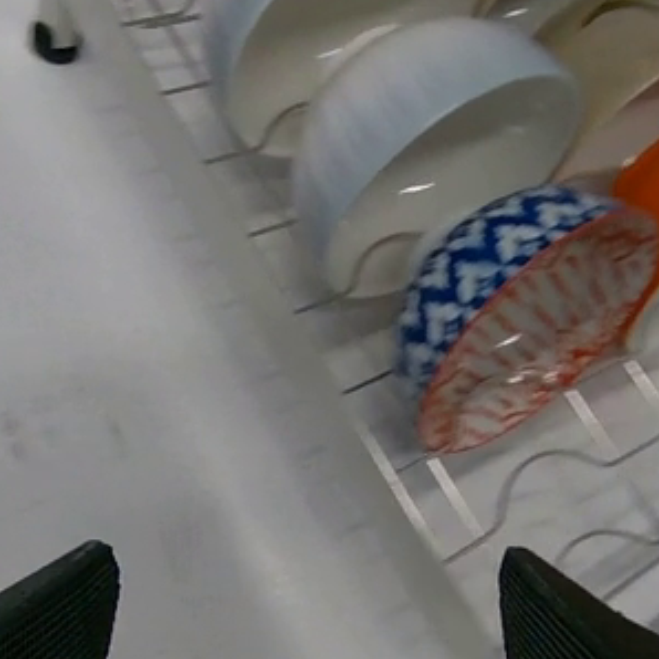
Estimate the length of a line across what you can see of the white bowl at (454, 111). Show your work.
Actual size ≈ 10.4 cm
Edges: (302, 229), (540, 49)
Size in the image = √((540 - 302)² + (229 - 49)²) = 298 px
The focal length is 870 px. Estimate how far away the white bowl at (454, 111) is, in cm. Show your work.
Distance = focal length · actual size / size in the image = 870 · 10.4 / 298 = 30.4 cm
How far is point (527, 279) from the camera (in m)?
0.290
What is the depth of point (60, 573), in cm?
12.6
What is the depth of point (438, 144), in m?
0.316
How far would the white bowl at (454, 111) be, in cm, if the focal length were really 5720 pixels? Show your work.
Distance = focal length · actual size / size in the image = 5720 · 10.4 / 298 = 199.6 cm
